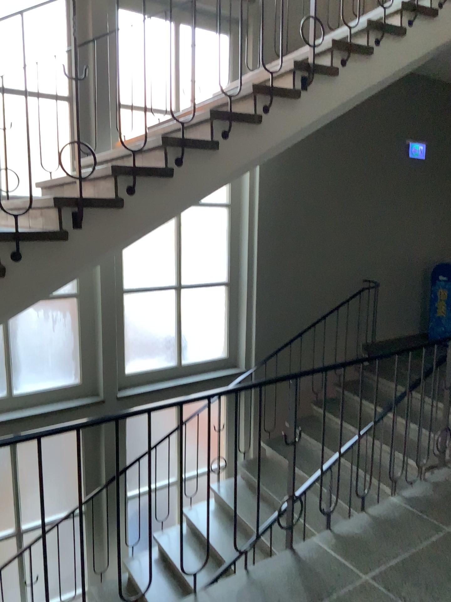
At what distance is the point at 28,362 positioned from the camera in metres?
4.36

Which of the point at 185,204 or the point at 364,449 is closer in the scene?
the point at 185,204

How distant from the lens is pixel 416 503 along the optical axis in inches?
118

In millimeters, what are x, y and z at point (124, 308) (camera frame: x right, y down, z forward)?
(-967, 132, 4836)

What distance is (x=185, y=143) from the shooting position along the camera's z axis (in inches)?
110

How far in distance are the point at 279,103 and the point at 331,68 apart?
1.49 ft

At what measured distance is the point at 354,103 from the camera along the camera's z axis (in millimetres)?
3424

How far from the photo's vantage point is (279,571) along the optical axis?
2445 millimetres

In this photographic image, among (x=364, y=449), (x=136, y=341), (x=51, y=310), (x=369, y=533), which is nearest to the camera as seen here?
(x=369, y=533)

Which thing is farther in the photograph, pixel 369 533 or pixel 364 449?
pixel 364 449

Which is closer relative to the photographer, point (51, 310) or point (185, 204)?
point (185, 204)

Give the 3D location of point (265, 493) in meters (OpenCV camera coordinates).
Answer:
(0.39, 1.89, 4.75)

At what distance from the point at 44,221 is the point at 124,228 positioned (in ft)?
1.36

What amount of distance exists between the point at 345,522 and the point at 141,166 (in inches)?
90.5

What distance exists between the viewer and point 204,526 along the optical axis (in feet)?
15.4

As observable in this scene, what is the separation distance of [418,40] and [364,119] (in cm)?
64

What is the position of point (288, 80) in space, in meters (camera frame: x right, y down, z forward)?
(0.39, -1.29, 3.02)

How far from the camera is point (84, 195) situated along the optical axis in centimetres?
282

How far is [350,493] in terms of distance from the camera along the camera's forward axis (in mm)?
4012

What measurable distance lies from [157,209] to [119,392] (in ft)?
8.61

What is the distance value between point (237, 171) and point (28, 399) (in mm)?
2770

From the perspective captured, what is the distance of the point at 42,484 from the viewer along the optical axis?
4.27 meters

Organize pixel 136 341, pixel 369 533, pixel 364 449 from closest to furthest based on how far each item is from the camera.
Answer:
pixel 369 533
pixel 364 449
pixel 136 341
